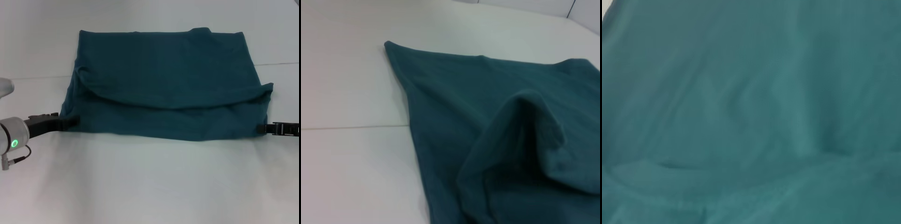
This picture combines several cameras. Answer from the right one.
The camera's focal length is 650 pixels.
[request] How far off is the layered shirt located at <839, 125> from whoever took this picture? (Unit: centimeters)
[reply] 36.9 centimeters
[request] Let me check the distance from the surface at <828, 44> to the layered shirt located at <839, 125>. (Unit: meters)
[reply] 0.085 meters
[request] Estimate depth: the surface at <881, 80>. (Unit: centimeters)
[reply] 37.7 centimeters
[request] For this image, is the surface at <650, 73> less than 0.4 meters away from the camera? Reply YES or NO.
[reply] NO
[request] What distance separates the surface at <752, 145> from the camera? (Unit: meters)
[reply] 0.405 meters
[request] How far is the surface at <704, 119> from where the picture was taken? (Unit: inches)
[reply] 17.9 inches
